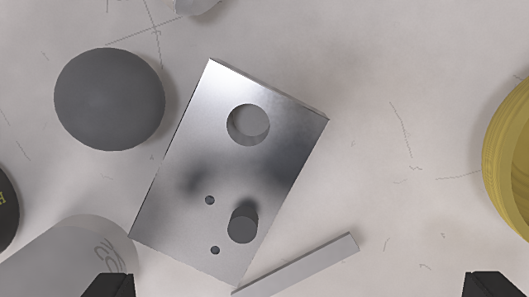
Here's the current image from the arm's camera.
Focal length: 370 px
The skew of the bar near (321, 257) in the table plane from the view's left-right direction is 31°.
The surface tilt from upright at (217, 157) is 90°.
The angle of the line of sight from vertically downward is 13°.
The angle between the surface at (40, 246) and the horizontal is 90°.
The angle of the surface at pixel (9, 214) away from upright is 0°.
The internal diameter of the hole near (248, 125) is 1.8 centimeters.
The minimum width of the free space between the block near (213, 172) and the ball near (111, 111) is 0.8 centimeters.
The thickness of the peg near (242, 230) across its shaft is 1.2 centimeters.
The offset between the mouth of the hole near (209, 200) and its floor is 0.8 centimeters.
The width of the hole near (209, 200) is 0.4 centimeters.
